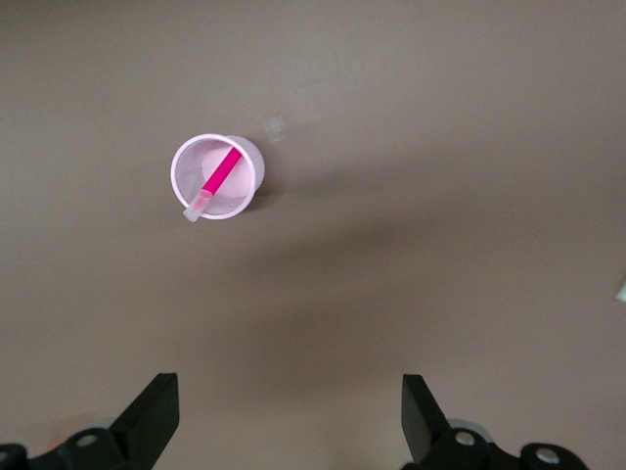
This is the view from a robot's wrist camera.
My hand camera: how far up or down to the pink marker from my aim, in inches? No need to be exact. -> up 3
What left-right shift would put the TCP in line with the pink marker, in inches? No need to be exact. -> left 5
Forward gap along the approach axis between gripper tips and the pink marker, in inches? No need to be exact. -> 9
